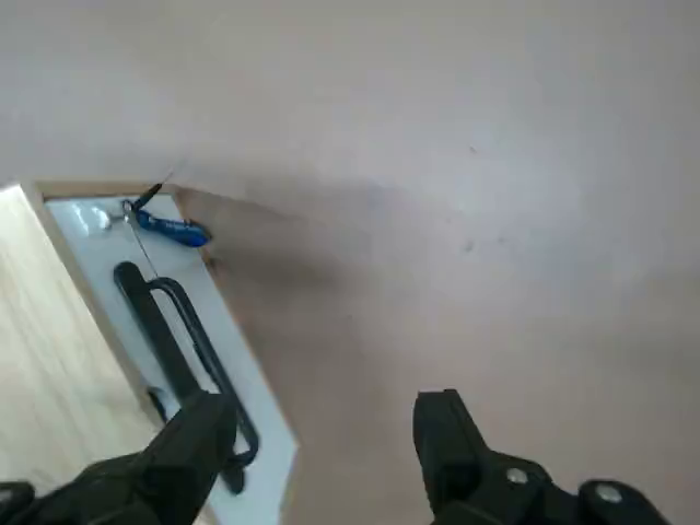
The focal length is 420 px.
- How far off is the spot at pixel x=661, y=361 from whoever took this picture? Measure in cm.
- 47.5 centimetres
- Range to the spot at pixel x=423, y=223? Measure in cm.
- 45.7 centimetres
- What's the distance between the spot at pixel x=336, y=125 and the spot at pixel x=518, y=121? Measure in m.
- 0.188 metres
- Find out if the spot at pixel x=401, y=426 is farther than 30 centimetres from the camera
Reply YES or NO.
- YES
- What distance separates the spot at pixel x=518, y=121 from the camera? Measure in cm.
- 43.3 centimetres
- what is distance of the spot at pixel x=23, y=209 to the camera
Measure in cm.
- 25.9 centimetres
